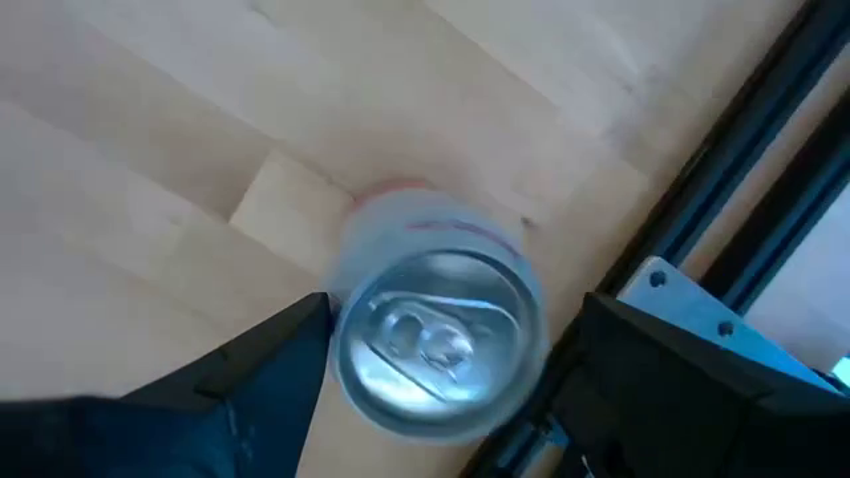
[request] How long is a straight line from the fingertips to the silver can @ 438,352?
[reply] roughly 1.4 centimetres
